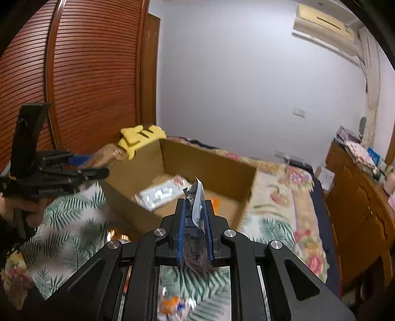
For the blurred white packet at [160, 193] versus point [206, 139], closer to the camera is the blurred white packet at [160, 193].
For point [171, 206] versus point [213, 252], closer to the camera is point [213, 252].
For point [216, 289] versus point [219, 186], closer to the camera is point [216, 289].
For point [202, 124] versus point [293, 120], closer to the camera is point [293, 120].
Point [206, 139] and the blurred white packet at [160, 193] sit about 182.8 centimeters from each other.
